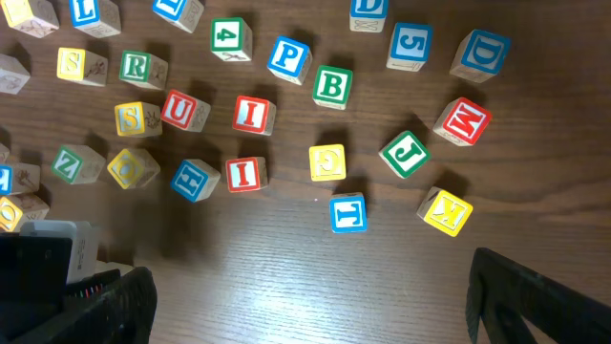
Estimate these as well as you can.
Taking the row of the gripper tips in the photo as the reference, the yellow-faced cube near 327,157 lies above it.
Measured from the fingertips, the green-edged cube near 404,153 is 19.2 cm away.
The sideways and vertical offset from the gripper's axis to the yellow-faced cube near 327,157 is 2.1 cm to the right and 3.0 cm down.
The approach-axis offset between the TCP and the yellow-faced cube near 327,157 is 17.8 cm.
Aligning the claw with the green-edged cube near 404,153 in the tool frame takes 8.4 cm to the right and 2.4 cm down.
